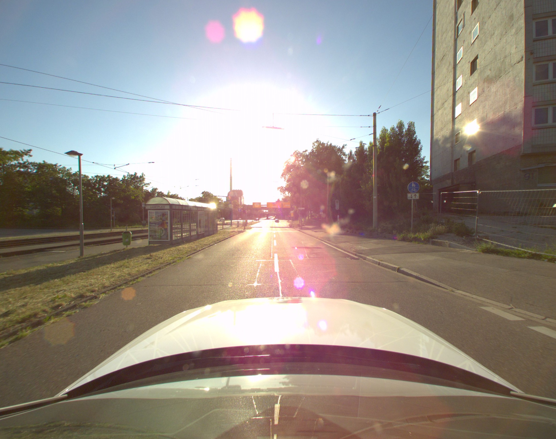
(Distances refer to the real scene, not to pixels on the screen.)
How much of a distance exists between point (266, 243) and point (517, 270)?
10.4m

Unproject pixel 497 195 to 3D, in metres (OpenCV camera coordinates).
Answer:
(15.91, -1.64, 15.33)

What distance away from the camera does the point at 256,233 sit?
2250 centimetres

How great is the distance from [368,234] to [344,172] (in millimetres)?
12885

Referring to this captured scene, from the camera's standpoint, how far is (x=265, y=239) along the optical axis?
52.0 ft

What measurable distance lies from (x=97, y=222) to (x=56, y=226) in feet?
19.8

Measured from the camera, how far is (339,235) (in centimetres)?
1653

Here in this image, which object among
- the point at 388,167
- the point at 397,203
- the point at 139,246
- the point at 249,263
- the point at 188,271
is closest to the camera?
the point at 188,271

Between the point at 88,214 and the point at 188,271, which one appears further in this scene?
the point at 88,214

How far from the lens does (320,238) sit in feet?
52.3

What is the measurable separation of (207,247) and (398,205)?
14380 millimetres

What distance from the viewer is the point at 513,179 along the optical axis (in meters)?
13.9

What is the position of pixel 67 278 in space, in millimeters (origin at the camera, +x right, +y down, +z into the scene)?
(-5766, 1585, 5590)

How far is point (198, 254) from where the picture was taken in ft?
30.1

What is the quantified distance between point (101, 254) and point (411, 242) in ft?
48.1

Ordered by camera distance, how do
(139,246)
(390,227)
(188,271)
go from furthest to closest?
(390,227) > (139,246) > (188,271)

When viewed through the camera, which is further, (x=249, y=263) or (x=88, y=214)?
(x=88, y=214)

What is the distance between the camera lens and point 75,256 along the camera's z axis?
9.38 meters

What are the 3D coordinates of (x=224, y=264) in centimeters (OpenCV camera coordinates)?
(-198, 156, 712)

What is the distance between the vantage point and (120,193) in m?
47.0

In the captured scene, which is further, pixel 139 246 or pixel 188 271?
pixel 139 246

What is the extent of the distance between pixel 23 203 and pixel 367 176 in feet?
182

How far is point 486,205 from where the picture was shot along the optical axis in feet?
54.5
